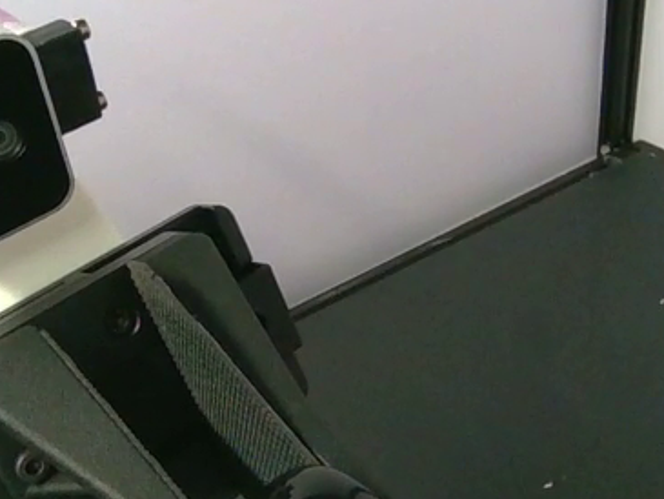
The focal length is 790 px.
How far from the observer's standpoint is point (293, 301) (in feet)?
2.725

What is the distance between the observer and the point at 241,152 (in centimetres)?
71.9

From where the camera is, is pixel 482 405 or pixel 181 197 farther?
pixel 181 197

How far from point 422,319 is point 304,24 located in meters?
0.283

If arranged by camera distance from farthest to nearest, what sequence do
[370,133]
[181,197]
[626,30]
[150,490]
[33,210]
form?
[626,30] → [370,133] → [181,197] → [33,210] → [150,490]

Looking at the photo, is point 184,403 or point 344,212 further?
point 344,212

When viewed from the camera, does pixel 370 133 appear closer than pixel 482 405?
No

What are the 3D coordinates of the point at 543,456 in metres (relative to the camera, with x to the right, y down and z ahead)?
(0.156, 0.153, 0.583)

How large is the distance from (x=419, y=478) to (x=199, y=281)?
44.6 cm

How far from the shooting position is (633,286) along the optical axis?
0.717m

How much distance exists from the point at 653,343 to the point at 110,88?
1.618 ft

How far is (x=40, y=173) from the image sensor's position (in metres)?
0.163

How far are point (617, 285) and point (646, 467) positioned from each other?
206mm

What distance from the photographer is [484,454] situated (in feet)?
1.942

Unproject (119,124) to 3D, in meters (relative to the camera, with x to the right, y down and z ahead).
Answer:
(-0.175, -0.102, 0.647)

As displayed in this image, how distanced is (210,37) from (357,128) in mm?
185

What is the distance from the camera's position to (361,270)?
0.865m

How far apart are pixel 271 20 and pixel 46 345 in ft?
1.834

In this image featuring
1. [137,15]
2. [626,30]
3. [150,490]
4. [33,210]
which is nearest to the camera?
[150,490]

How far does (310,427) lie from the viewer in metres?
0.153

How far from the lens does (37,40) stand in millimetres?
161

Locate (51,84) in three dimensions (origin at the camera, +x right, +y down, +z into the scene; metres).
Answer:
(-0.059, -0.035, 0.164)

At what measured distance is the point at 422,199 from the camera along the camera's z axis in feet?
2.838
